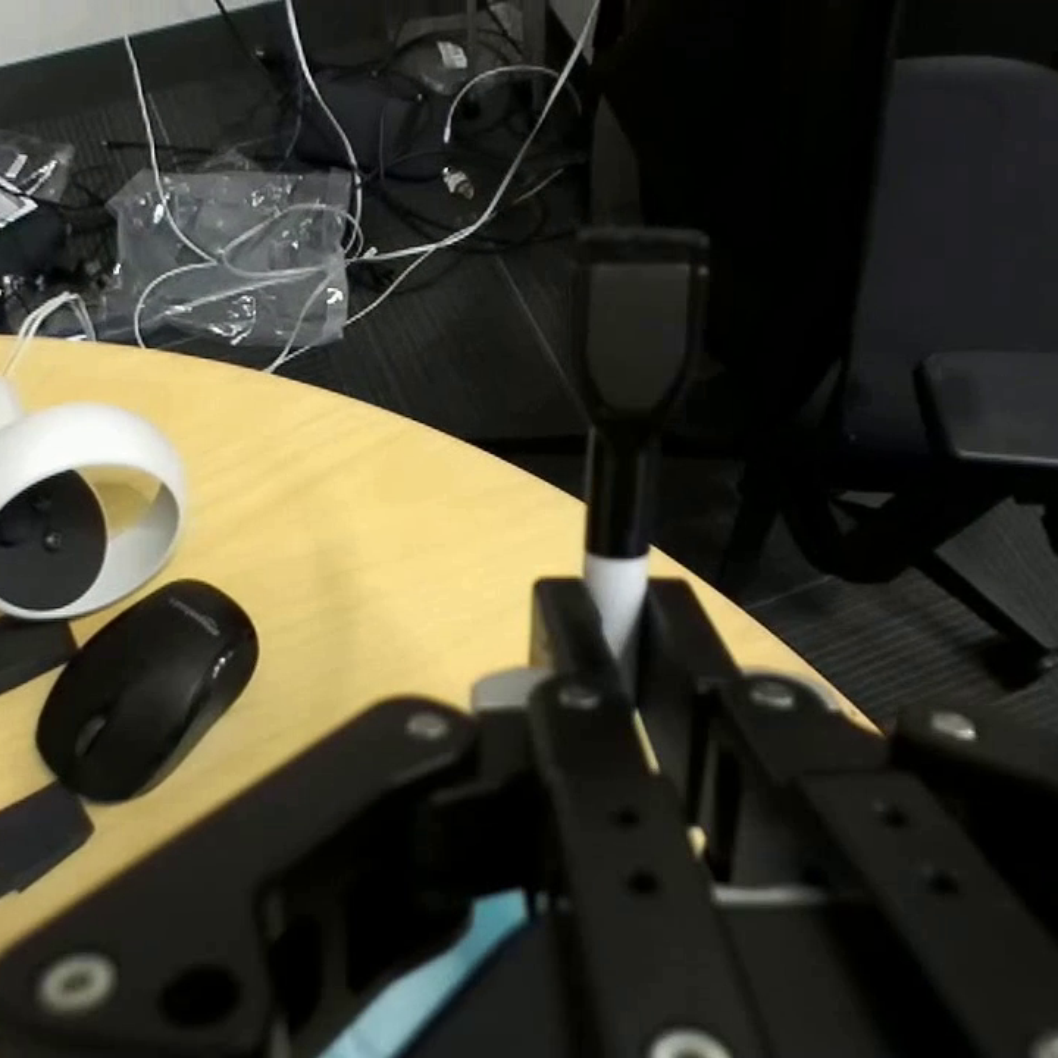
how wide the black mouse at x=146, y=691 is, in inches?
Approximately 2.3 in.

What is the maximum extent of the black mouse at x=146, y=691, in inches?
That's around 3.8 in.

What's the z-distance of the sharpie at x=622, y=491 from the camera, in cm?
I'd say 16.3 cm.

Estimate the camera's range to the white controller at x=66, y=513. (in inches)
About 17.9 in.

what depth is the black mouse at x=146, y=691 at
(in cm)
About 41.2 cm from the camera.

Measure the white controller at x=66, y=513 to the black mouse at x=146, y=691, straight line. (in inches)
Estimated: 3.6 in.

